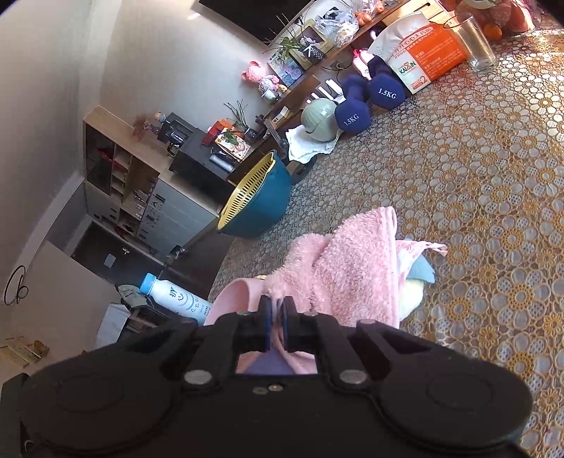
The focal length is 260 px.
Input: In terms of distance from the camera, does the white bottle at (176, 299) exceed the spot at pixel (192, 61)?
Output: nope
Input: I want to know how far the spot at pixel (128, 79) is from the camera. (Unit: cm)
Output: 203.0 centimetres
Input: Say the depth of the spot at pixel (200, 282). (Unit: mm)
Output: 2649 millimetres
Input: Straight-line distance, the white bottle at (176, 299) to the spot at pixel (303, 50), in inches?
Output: 65.1 inches
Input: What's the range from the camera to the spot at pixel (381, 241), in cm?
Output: 14.7 centimetres
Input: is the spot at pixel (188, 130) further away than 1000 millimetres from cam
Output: yep
